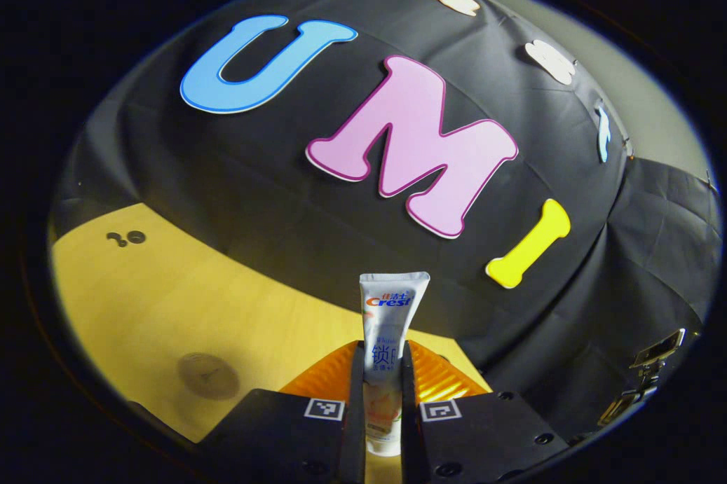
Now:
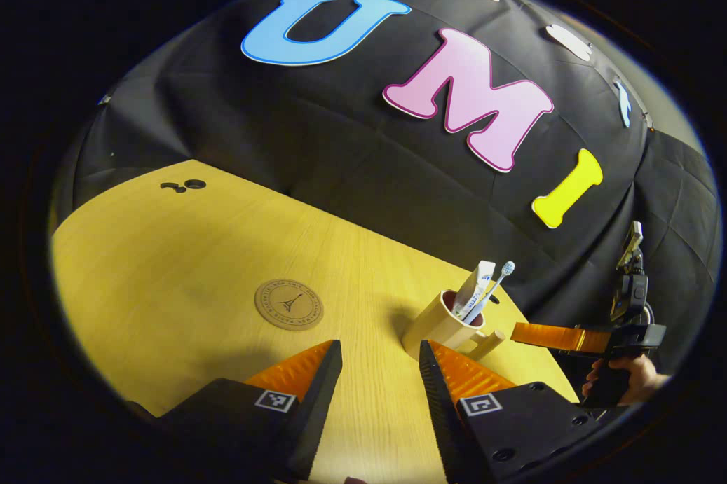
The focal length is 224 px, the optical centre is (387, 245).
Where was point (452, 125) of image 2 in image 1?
[388, 187]
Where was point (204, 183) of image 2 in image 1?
[144, 237]
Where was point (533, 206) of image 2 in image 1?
[488, 269]
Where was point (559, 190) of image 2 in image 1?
[518, 249]
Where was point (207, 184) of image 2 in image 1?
[147, 238]
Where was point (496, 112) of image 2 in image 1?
[443, 166]
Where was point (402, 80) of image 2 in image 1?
[330, 132]
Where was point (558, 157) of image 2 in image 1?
[519, 212]
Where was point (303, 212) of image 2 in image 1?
[236, 274]
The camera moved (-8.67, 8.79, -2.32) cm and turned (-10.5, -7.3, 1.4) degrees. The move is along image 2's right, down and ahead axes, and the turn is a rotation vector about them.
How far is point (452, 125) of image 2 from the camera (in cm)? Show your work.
In image 1: (388, 187)
Lens distortion: too large to triangulate
Depth by eye ≈ 39.8 cm
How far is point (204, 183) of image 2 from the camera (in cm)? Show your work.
In image 1: (144, 237)
Lens distortion: too large to triangulate
Depth by eye ≈ 36.1 cm
